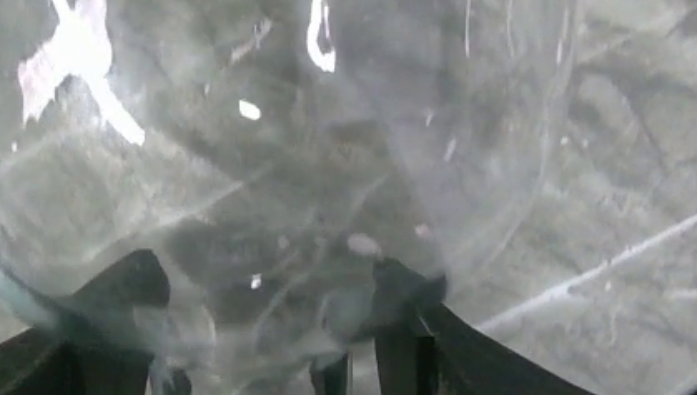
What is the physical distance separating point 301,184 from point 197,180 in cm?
2.0

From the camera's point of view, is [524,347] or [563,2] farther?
[524,347]

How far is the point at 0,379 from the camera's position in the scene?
0.084 metres

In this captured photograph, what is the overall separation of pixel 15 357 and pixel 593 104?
11.6 centimetres

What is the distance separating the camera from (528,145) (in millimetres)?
149

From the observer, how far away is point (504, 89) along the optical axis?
0.143 meters

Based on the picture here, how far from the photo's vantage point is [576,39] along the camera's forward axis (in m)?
0.145

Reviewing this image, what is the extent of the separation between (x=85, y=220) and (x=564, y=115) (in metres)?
0.098

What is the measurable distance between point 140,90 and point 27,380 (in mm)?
65

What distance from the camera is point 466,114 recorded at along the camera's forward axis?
0.466 feet

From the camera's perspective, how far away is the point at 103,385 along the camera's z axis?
10.8 cm

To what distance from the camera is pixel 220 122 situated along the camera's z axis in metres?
0.134

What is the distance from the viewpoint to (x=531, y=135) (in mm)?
149

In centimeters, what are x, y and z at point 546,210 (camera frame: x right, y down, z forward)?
(4.1, 0.3, 15.4)

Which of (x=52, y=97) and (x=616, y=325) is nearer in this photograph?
(x=52, y=97)

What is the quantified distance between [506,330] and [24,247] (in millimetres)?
105

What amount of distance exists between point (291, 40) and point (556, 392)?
77 mm

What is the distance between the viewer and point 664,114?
0.489ft

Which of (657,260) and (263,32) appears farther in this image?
(657,260)

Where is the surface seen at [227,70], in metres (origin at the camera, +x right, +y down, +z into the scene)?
(-0.023, -0.023, 0.132)

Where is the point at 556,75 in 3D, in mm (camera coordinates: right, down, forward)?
(41, -24, 147)
